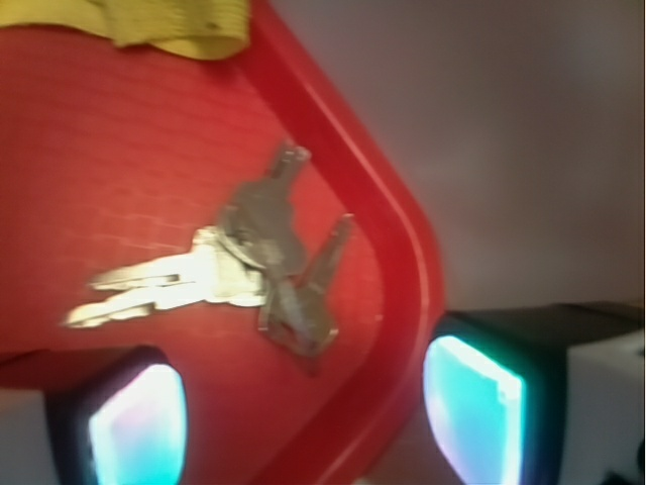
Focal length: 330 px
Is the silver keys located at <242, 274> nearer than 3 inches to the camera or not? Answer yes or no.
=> no
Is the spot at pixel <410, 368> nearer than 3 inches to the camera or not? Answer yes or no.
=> no
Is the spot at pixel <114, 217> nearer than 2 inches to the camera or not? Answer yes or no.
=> no
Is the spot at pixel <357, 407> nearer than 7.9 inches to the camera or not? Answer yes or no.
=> yes
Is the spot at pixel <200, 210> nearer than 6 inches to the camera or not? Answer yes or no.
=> yes
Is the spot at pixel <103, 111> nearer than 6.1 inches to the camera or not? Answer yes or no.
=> yes
